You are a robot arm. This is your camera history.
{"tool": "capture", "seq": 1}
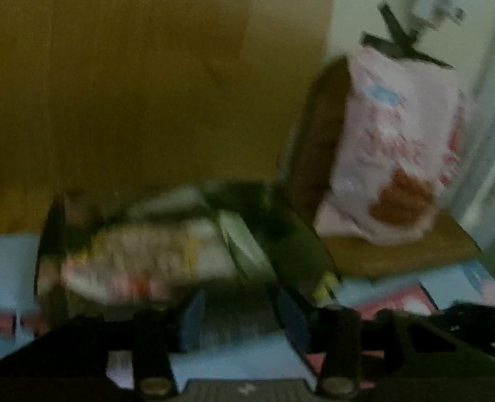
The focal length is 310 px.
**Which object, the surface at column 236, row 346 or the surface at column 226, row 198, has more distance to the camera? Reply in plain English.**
Of the surface at column 236, row 346 and the surface at column 226, row 198, the more distant from the viewpoint is the surface at column 226, row 198.

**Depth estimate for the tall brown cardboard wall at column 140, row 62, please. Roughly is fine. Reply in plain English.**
The distance from the camera to the tall brown cardboard wall at column 140, row 62 is 0.25 m.

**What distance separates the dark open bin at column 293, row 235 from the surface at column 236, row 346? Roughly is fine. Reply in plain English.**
Straight-line distance, the dark open bin at column 293, row 235 to the surface at column 236, row 346: 0.10 m.

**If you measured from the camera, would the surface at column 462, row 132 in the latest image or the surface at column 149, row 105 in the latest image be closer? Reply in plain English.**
Depth-wise, of the surface at column 462, row 132 in the latest image and the surface at column 149, row 105 in the latest image, the nearer is the surface at column 149, row 105 in the latest image.

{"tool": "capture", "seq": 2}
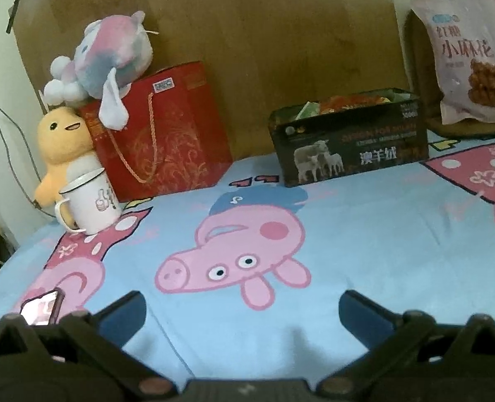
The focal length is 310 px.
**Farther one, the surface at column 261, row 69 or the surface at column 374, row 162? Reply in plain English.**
Of the surface at column 261, row 69 and the surface at column 374, row 162, the one sitting further away is the surface at column 261, row 69.

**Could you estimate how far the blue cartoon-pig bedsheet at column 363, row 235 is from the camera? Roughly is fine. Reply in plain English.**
From the viewpoint of this photo, the blue cartoon-pig bedsheet at column 363, row 235 is 0.27 m away.

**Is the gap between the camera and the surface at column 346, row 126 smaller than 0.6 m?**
yep

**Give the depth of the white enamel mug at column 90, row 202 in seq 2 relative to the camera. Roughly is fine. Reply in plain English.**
Looking through the camera, the white enamel mug at column 90, row 202 in seq 2 is about 0.44 m away.

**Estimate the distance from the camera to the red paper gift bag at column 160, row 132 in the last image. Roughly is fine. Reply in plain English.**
The photo places the red paper gift bag at column 160, row 132 in the last image at a depth of 0.47 m.

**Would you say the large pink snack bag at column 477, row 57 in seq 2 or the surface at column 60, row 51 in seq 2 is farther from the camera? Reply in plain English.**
Depth comparison of the large pink snack bag at column 477, row 57 in seq 2 and the surface at column 60, row 51 in seq 2: the farther is the surface at column 60, row 51 in seq 2.

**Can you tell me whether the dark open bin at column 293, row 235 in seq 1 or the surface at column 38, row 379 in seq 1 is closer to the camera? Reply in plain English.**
Between the surface at column 38, row 379 in seq 1 and the dark open bin at column 293, row 235 in seq 1, the nearer to the camera turns out to be the surface at column 38, row 379 in seq 1.

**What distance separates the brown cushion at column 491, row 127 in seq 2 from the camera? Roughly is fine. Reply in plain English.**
The estimated depth of the brown cushion at column 491, row 127 in seq 2 from the camera is 0.37 m.

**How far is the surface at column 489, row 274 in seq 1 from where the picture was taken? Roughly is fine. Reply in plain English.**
The surface at column 489, row 274 in seq 1 is at a depth of 0.39 m.

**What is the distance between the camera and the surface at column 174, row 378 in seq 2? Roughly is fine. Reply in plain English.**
Looking through the camera, the surface at column 174, row 378 in seq 2 is about 0.19 m away.

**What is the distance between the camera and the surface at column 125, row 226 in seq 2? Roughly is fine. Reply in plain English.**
The distance between the lens and the surface at column 125, row 226 in seq 2 is 0.45 m.

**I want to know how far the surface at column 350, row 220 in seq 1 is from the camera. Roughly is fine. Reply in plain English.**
The camera sees the surface at column 350, row 220 in seq 1 at a depth of 0.38 m.

